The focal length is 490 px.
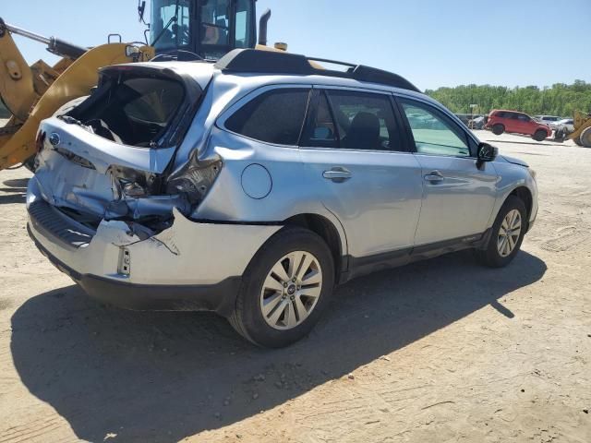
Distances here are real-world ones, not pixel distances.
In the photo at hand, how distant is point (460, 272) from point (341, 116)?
2.41 metres

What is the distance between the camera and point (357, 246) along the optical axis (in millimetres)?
3602

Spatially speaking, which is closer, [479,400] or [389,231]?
[479,400]

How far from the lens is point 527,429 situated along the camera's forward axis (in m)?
2.68

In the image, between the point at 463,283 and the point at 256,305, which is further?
the point at 463,283

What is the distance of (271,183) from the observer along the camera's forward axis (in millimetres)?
2971

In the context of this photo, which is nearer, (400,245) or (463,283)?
(400,245)

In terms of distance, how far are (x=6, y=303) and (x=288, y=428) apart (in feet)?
8.51

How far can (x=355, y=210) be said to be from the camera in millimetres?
3465

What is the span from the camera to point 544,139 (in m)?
32.4

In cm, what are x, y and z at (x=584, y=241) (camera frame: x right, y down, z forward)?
(386, 27, 652)

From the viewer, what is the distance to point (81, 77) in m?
7.43

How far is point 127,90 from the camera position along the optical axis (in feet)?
11.9

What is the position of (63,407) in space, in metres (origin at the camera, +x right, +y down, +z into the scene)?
(-1.25, 1.00, 2.62)

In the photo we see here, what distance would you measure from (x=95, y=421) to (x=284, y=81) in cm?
235

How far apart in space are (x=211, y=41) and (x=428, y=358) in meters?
6.44

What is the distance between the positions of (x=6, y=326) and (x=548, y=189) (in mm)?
10511

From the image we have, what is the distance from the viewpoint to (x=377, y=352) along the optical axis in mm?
3395

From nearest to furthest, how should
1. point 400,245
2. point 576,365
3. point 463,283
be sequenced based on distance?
point 576,365, point 400,245, point 463,283

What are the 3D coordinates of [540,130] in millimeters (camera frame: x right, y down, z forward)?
(15640, -5802, 31125)

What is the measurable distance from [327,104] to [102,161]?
1.60m

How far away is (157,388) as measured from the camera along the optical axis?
2.84 metres

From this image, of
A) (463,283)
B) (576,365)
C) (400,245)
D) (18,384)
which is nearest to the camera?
(18,384)
